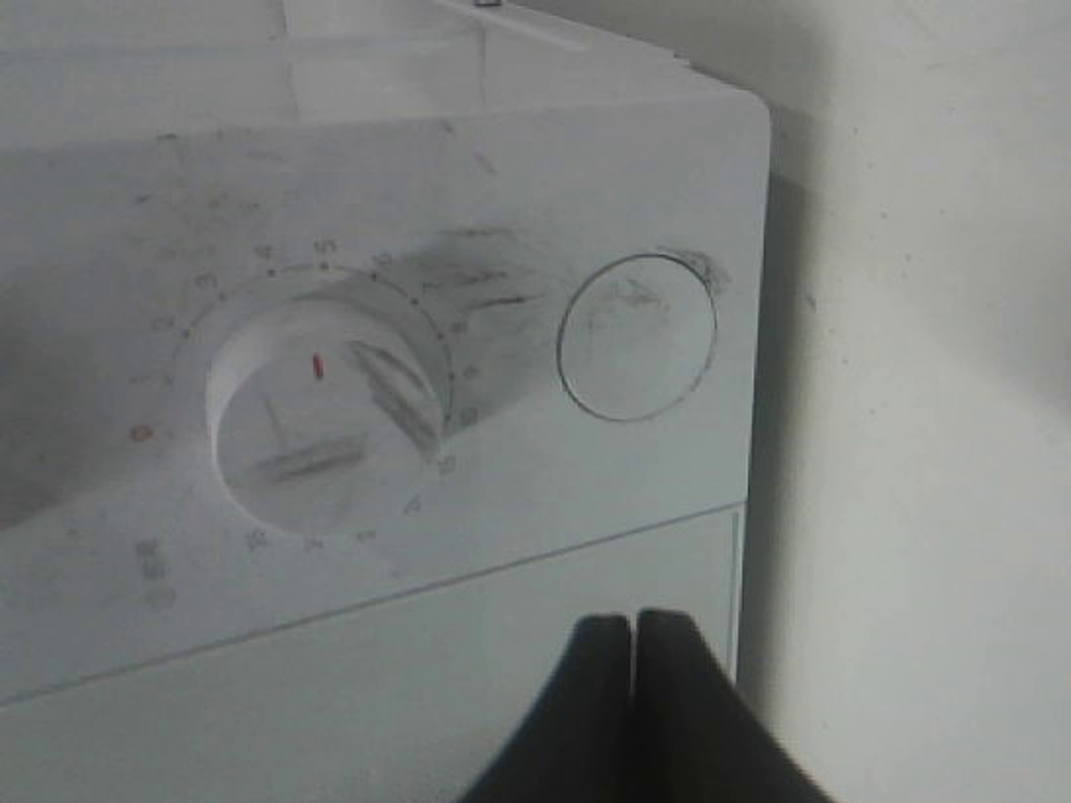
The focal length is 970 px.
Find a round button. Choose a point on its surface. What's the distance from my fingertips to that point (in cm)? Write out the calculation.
Where the fingertips would meet: at (628, 685), depth ~ 12.0 cm
Round button: at (635, 343), depth ~ 19.8 cm
Ahead = object depth - fingertip depth = 19.8 - 12.0 = 7.8 cm
Right of the fingertips ~ 0.1 cm
Down from the fingertips ~ -4.9 cm
Distance = sqrt(ahead**2 + right**2 + down**2) = sqrt(7.8**2 + 0.1**2 + (-4.9)**2) = 9.2 cm
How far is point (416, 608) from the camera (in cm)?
20.4
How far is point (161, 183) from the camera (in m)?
0.153
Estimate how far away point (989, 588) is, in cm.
17.9
